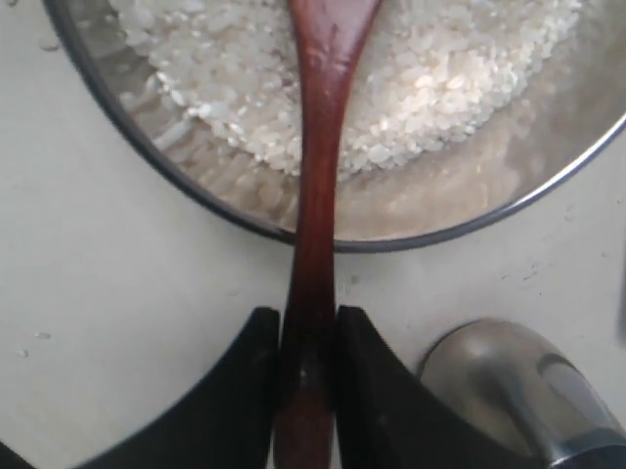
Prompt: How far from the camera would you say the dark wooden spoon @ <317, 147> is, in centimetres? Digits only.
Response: 9.9

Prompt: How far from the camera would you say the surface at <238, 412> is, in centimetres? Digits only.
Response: 7.3

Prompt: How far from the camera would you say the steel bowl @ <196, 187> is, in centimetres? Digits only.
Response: 9.6

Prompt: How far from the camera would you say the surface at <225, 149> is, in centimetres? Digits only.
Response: 12.2

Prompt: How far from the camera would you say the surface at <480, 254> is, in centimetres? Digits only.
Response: 22.2

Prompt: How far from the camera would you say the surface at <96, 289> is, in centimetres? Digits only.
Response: 17.6

